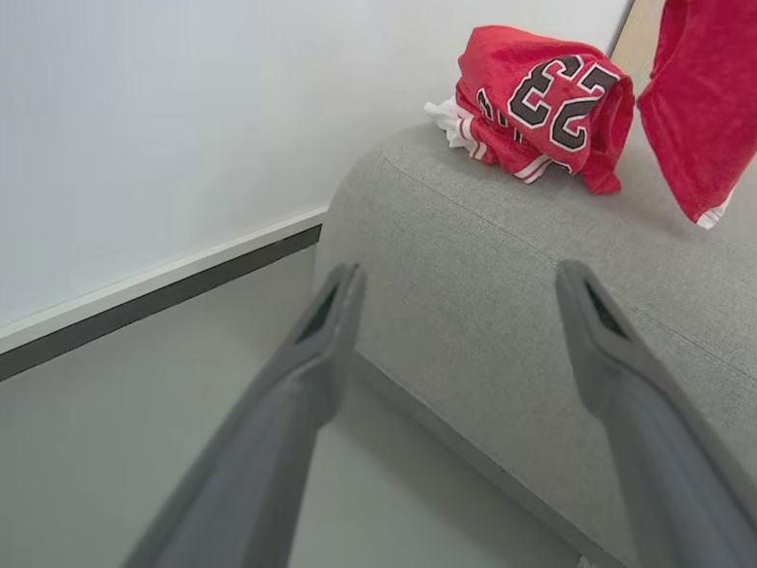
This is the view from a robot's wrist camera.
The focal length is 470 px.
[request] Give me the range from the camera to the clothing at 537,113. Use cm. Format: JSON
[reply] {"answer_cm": 41.9}
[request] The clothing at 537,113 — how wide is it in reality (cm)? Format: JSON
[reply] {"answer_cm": 16.8}
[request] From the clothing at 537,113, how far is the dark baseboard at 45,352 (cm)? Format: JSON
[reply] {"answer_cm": 60.3}
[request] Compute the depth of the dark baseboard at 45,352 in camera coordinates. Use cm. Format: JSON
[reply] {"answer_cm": 52.4}
